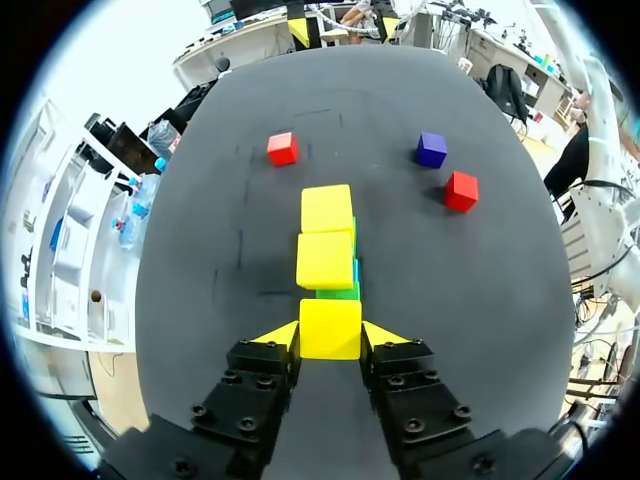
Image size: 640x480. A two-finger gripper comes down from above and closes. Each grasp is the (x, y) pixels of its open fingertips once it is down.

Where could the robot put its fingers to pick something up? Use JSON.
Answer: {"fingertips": [[266, 157], [304, 151]]}

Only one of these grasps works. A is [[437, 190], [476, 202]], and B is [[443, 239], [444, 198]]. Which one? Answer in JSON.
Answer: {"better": "A", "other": "finger_hits_object"}

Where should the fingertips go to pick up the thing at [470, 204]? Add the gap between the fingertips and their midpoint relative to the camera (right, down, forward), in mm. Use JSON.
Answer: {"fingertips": [[435, 189], [478, 203]], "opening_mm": 58, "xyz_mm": [147, -55, 205]}

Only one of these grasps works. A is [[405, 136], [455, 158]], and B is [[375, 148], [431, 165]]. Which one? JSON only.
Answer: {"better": "A", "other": "finger_hits_object"}

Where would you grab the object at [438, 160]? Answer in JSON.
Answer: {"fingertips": [[408, 152], [448, 158]]}

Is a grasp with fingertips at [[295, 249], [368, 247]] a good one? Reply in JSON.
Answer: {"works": true}

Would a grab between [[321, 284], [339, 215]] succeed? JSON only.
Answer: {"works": false, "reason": "too_narrow"}

